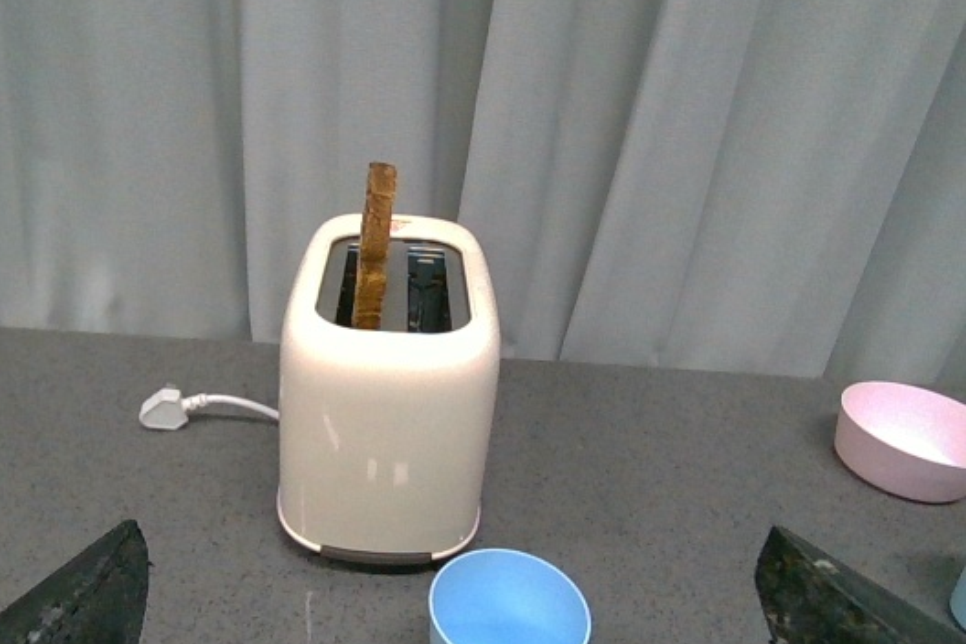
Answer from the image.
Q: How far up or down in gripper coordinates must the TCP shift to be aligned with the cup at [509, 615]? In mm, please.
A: Move 225 mm down.
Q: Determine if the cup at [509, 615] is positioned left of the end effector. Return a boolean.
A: False
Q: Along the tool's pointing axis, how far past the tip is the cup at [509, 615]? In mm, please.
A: Estimated 213 mm.
